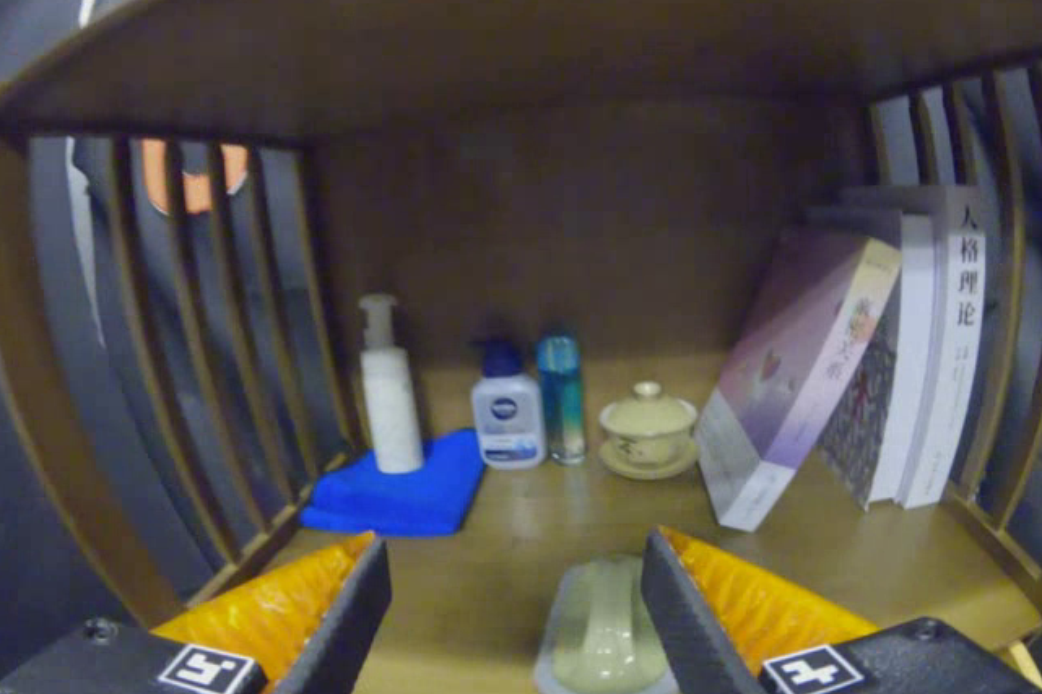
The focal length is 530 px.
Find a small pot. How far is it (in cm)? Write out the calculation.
Position in the image: (646, 423)
Opposite edges: (603, 430), (691, 430)
Apparent span = 691 - 603 = 88 px
True span ≈ 7.3 cm
Distance from the camera = focal length * true span / apparent span = 530 * 7.3 / 88 = 44.0 cm
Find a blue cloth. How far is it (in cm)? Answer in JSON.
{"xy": [363, 501], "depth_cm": 39.4}
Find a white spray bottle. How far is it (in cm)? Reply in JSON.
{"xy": [386, 366], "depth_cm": 45.6}
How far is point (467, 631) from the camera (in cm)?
27.0
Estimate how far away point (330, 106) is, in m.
0.34
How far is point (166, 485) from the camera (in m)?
0.96
